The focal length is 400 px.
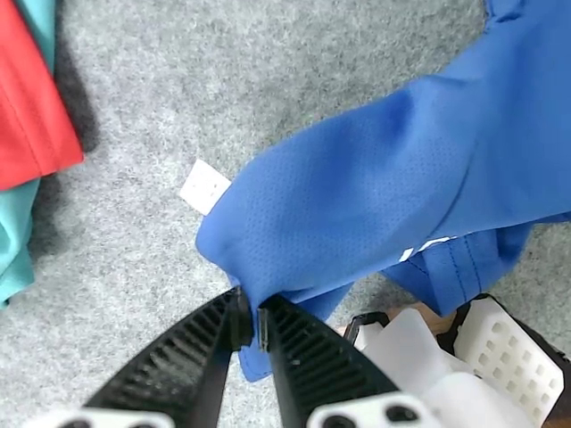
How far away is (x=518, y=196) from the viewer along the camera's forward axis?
0.456ft

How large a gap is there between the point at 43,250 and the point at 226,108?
0.115m

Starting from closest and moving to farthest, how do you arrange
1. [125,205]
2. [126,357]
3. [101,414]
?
[101,414]
[125,205]
[126,357]

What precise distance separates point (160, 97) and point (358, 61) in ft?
0.268

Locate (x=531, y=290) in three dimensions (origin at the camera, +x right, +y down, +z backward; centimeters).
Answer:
(11.9, 3.7, -18.9)

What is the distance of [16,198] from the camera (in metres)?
0.165

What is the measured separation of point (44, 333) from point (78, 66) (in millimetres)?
140

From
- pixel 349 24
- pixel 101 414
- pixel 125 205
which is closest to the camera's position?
pixel 101 414

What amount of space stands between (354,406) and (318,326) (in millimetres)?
30

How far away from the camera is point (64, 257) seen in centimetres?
19.9

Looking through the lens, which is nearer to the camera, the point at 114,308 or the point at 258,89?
the point at 258,89

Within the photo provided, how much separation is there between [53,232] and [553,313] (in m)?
0.240

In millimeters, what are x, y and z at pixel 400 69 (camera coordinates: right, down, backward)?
(49, -55, -160)

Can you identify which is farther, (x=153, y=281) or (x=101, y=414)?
(x=153, y=281)

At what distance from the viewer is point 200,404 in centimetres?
8.1

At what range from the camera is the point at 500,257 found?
168 mm

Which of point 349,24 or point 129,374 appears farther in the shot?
point 349,24

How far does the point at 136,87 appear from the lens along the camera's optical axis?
0.552ft

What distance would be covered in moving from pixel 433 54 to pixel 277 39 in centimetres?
6.1

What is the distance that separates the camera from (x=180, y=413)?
7.5 cm

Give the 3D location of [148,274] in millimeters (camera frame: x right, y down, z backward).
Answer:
(-63, 31, -200)

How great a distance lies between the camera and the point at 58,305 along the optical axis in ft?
0.686

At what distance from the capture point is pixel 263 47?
0.525 feet
